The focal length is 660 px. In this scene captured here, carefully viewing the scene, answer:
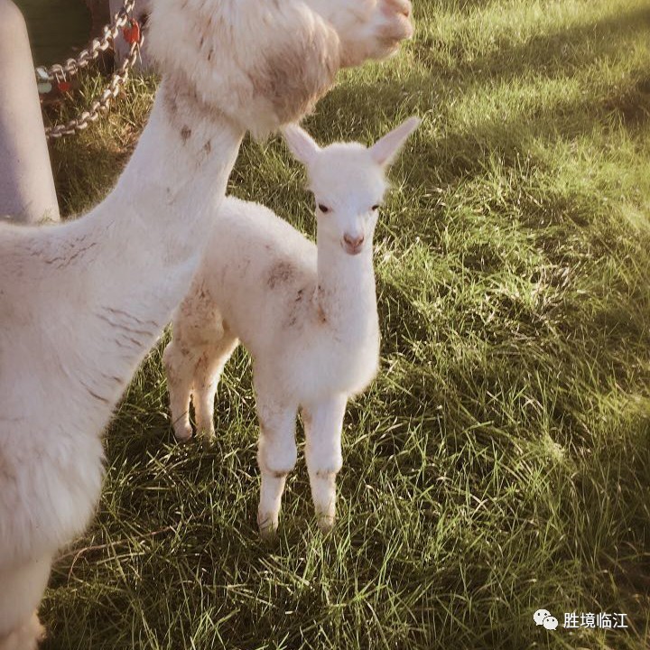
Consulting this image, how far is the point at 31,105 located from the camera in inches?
94.0

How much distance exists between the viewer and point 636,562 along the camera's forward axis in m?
1.90

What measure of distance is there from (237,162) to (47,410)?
255 centimetres

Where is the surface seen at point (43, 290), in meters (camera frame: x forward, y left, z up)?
(1.22, 0.52, 0.06)

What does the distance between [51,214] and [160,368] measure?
2.58 feet

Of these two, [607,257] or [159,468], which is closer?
[159,468]

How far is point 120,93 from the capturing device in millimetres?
3848

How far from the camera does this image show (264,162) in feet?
11.2

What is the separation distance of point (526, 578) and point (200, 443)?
113 centimetres

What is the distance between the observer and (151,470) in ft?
7.15

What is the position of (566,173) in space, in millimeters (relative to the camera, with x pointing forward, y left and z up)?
(3467, -1262, 791)

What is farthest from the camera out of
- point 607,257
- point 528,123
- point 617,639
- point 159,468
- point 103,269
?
point 528,123

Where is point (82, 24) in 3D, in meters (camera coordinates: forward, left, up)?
(5.11, 1.87, 2.31)

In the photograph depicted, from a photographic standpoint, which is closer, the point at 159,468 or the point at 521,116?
the point at 159,468

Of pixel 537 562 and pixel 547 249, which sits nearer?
pixel 537 562

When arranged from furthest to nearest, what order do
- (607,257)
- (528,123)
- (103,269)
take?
(528,123) > (607,257) > (103,269)

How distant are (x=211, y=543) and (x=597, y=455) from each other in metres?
1.23

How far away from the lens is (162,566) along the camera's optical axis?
1936 mm

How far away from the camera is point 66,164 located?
11.3 feet

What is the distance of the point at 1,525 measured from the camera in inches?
46.9

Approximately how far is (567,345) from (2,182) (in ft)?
7.14

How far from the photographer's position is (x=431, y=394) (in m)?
2.40

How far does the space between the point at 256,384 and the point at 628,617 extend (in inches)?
46.6
